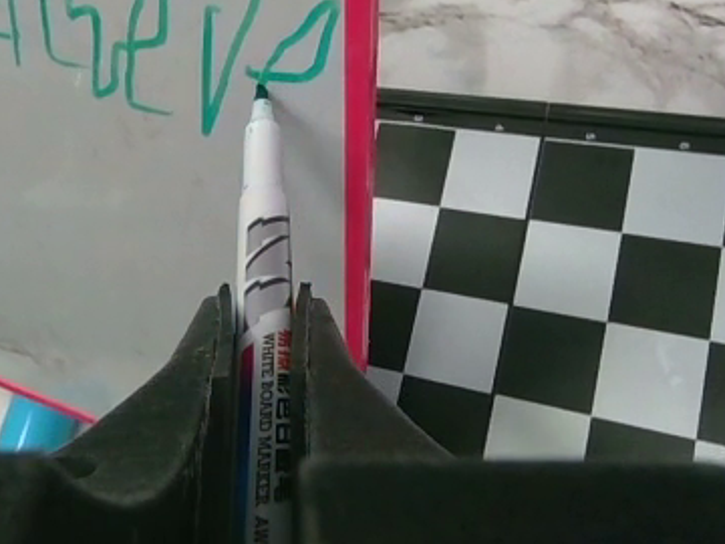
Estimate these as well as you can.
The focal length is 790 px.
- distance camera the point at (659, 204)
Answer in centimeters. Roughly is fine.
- 31 centimeters.
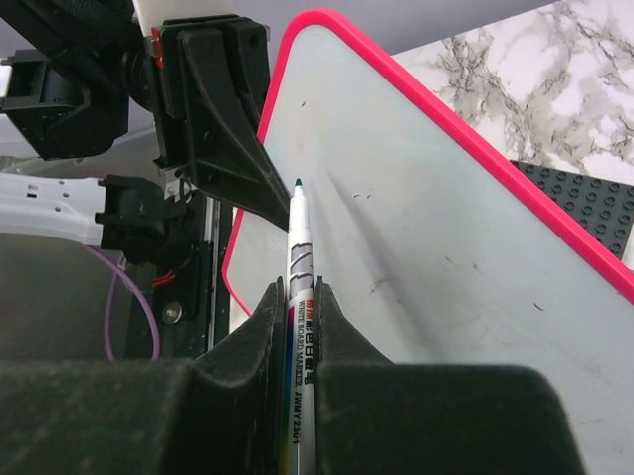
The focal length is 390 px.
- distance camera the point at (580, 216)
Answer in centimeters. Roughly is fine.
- 39 centimeters.
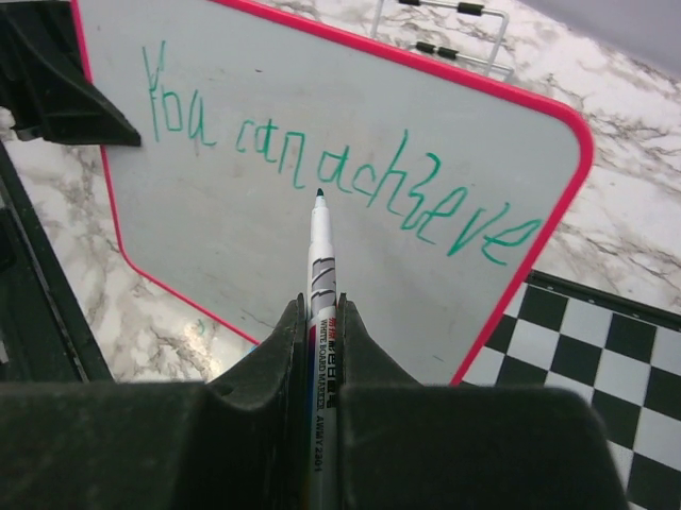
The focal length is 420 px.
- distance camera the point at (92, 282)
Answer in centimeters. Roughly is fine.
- 51 centimeters.
